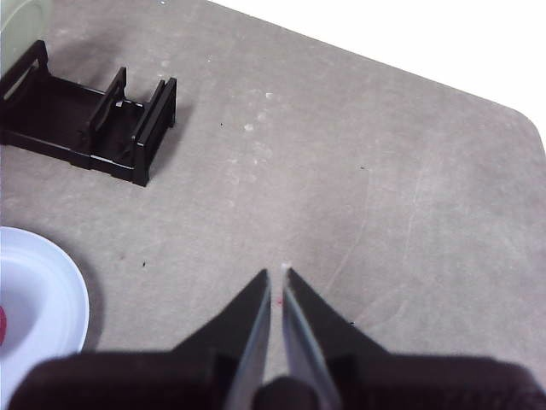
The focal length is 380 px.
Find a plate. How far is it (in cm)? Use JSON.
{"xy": [44, 299], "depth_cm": 38.6}
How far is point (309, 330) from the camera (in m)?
0.09
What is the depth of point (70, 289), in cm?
38.8
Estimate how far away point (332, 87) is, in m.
0.68
